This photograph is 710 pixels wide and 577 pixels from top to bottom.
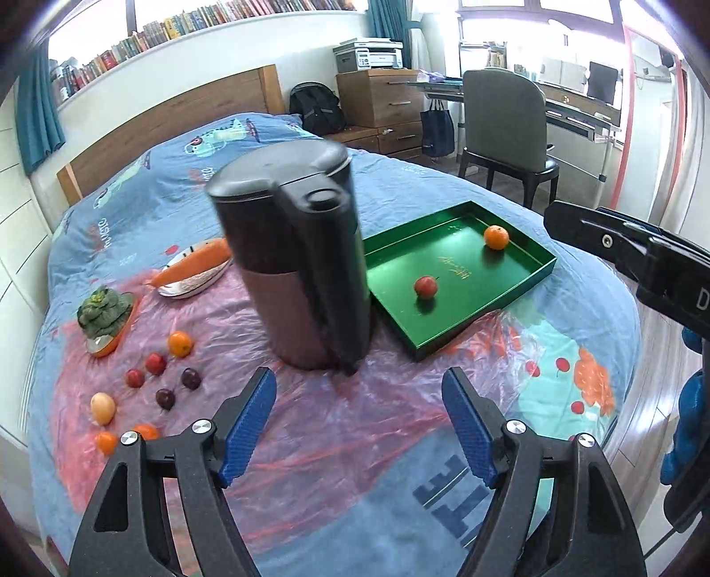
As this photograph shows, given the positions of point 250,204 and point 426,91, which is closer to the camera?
point 250,204

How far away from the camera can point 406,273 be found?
42.1 cm

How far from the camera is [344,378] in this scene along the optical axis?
12.16 inches

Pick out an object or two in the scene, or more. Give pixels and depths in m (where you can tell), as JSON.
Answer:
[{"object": "tall dark kettle", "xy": [293, 262], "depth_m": 0.215}, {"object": "green tray", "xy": [460, 285], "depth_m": 0.387}, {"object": "green vegetable", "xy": [104, 311]}, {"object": "red apple", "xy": [426, 286], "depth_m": 0.360}, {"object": "orange", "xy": [496, 236], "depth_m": 0.410}, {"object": "plate", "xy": [194, 284], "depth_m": 0.455}]

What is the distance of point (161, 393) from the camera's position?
28.6cm

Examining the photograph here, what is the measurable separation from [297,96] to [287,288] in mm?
1775

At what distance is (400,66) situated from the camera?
1390mm

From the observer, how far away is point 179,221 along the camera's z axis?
70.5 centimetres

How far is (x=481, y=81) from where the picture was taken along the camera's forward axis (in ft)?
2.551

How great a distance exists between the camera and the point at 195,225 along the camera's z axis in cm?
65.7

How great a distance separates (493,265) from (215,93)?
175.7 cm

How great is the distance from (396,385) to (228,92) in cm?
181.9

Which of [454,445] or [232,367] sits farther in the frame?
[232,367]

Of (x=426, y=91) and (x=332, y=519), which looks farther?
(x=426, y=91)

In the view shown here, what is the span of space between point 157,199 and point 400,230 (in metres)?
0.975

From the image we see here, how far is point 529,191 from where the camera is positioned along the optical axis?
960 millimetres

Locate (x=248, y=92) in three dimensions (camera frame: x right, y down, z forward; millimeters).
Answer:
(-673, -1291, 1238)

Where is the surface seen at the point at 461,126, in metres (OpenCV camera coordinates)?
(0.753, -1.239, 1.560)
